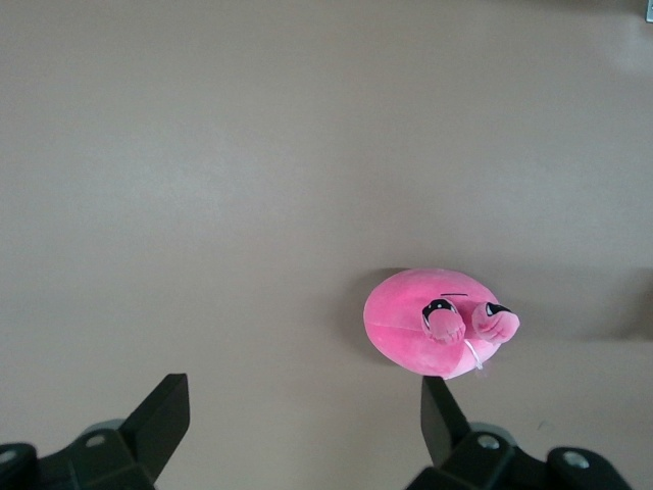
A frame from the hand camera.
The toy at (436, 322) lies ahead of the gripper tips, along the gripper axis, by 10.9 inches.
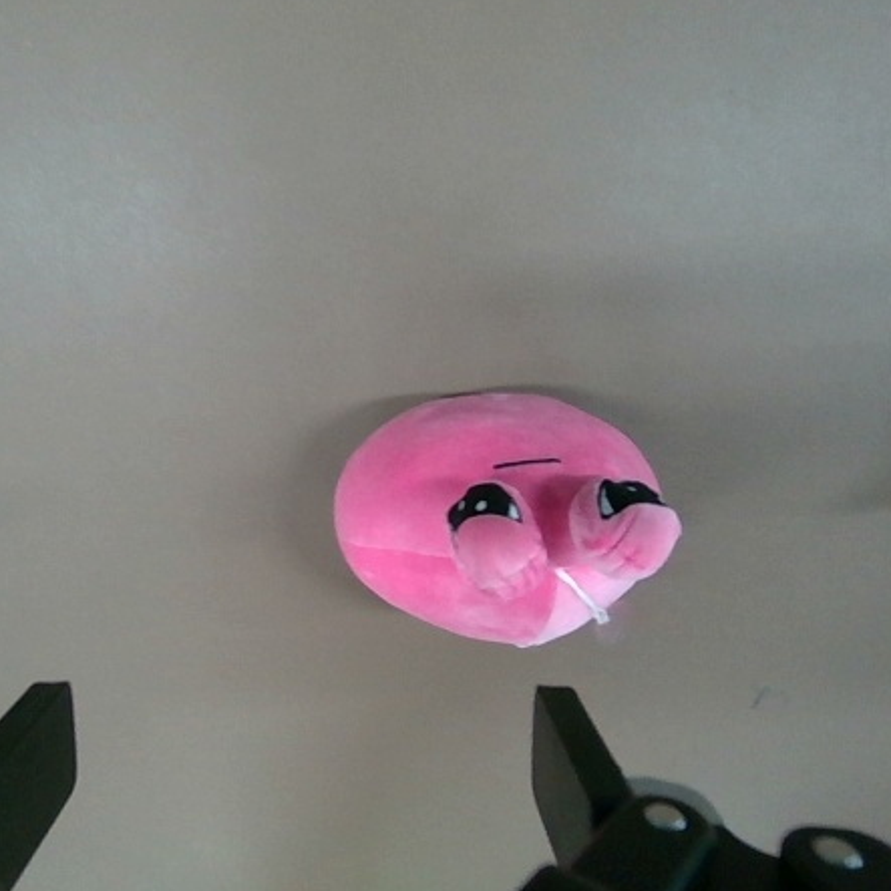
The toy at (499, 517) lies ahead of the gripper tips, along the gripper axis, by 7.5 inches.
